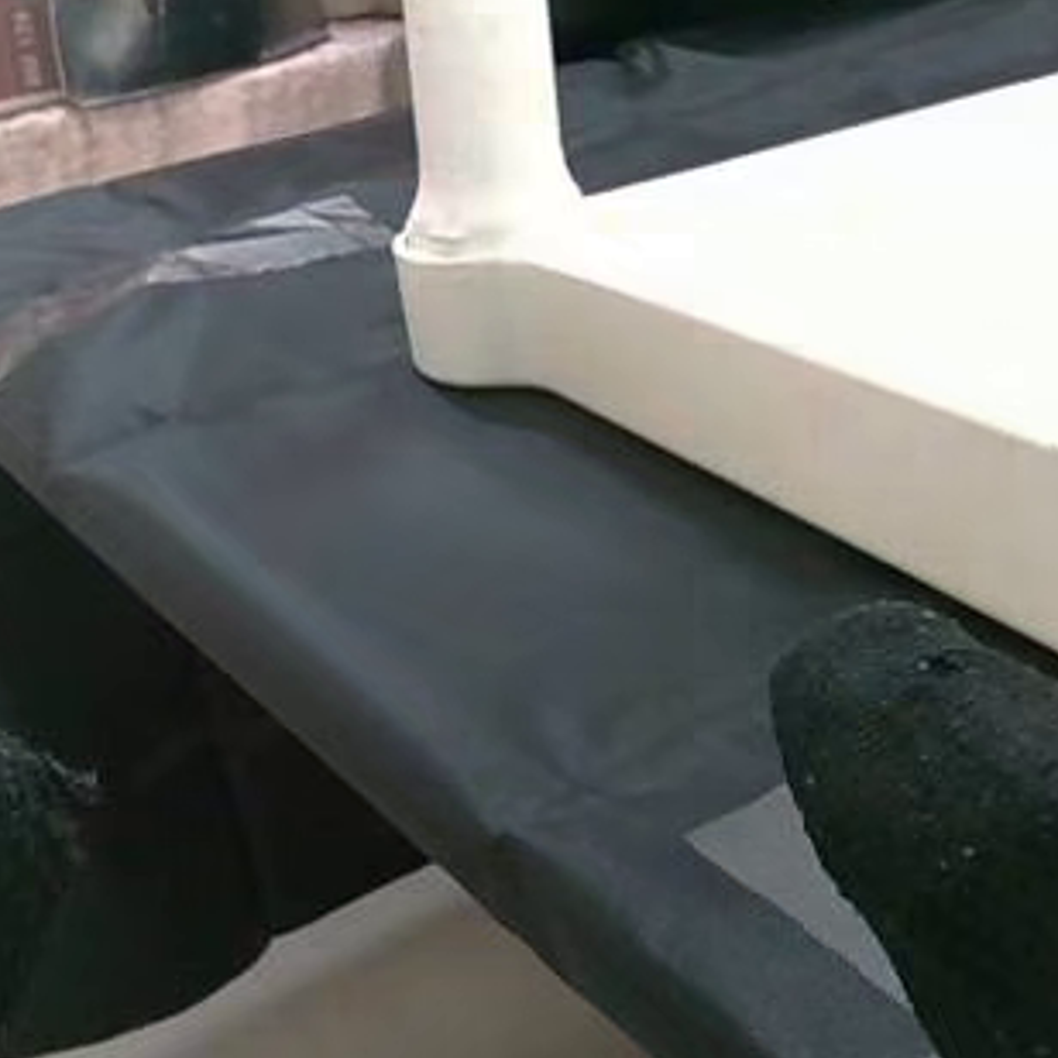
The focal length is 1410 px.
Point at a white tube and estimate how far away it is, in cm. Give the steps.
Location: (458, 87)
Opposite edges: (406, 26), (547, 20)
Apparent size = √((547 − 406)² + (26 − 20)²) = 141 px
True size ≈ 3.5 cm
Distance = focal length × true size / apparent size = 1410 × 3.5 / 141 = 35.0 cm
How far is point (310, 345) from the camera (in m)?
0.42
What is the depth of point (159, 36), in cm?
101.6
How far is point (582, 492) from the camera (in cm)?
30.3
